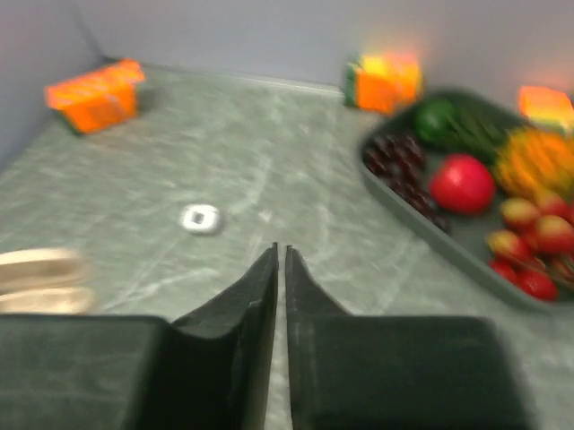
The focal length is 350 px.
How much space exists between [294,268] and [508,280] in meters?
0.36

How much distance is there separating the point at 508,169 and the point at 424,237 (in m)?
0.14

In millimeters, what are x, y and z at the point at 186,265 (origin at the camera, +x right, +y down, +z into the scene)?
(-151, 74, 497)

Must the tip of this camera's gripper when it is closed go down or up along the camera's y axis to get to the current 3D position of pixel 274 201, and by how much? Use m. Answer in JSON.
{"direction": "up", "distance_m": 0.037}

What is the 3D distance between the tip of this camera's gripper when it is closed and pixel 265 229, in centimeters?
37.3

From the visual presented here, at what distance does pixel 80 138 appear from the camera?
0.66m

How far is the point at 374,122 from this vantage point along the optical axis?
2.062ft

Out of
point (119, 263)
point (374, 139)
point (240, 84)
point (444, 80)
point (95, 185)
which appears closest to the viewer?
point (119, 263)

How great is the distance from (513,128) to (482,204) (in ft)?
0.47

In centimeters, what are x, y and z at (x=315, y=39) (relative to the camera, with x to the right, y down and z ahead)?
(4.0, -31.8, 64.4)

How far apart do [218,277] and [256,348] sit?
1.499 feet

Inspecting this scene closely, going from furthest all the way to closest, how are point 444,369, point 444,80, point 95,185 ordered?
point 444,80 → point 95,185 → point 444,369

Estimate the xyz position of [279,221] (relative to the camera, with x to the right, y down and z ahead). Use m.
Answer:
(-0.021, 0.013, 0.526)

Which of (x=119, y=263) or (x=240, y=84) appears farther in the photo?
(x=240, y=84)

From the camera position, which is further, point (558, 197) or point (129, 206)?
point (129, 206)

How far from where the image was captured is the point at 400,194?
49.1 cm

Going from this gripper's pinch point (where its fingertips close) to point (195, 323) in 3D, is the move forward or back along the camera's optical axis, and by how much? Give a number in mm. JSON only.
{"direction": "back", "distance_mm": 77}

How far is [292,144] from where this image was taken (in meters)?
0.61

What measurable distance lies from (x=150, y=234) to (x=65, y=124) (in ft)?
1.14

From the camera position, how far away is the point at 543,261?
0.41m

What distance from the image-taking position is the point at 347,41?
629 millimetres

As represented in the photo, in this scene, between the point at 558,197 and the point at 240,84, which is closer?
the point at 558,197

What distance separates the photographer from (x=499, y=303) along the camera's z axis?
438 mm

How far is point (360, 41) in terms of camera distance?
2.042ft

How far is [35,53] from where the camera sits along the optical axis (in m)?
0.69

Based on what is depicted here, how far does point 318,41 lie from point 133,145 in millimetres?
389

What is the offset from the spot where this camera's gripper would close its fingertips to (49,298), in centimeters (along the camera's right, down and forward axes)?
(-11.9, 2.5, 2.9)
